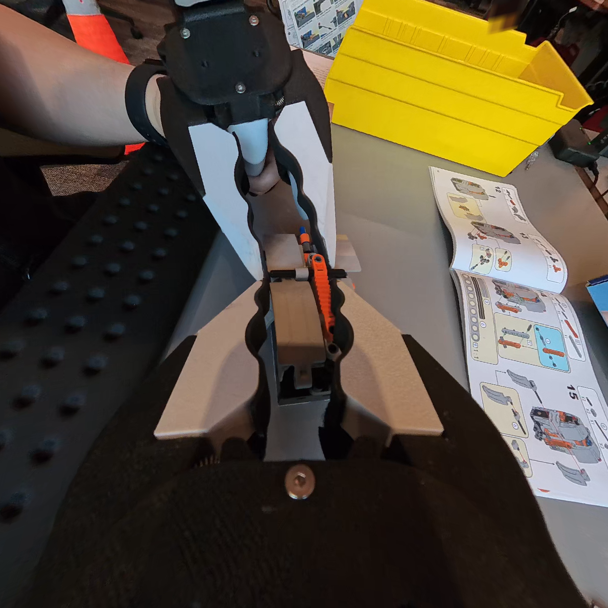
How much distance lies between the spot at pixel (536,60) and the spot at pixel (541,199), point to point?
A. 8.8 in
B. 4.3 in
A. 8.8 in

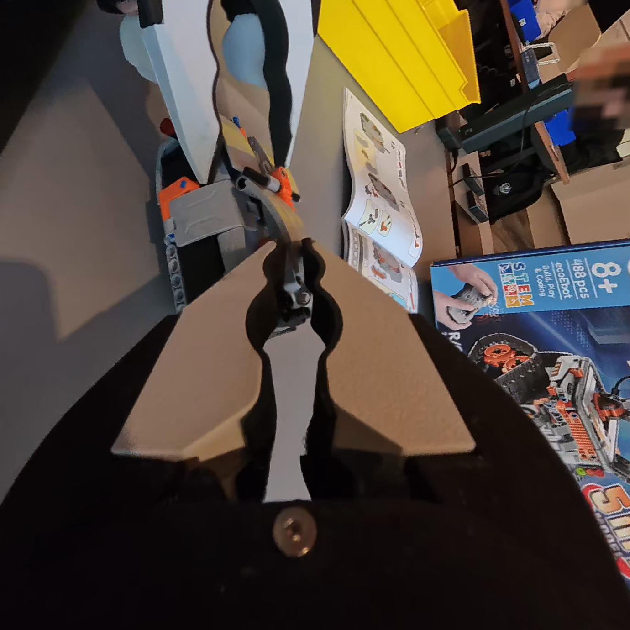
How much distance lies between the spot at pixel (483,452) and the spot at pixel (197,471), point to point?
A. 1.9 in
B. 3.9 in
A. 1.9 in

